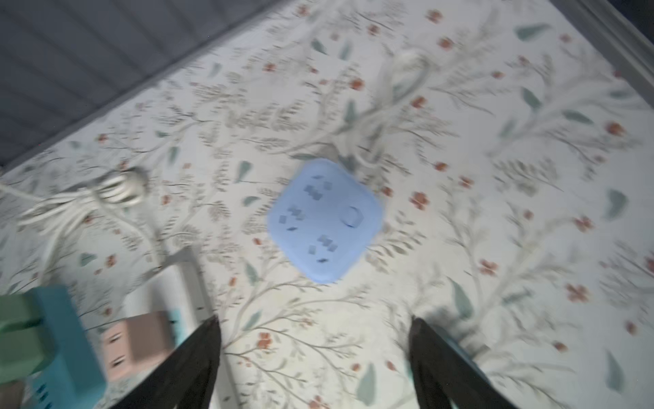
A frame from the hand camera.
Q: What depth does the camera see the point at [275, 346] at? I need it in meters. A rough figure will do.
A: Around 0.23 m.
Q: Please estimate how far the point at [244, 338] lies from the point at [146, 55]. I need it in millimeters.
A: Around 432 mm.
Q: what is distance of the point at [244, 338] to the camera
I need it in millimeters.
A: Around 244 mm.
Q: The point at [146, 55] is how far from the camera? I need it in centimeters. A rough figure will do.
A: Around 38 cm.
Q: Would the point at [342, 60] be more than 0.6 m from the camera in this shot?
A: No.
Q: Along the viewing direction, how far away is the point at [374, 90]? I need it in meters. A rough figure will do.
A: Around 0.27 m.
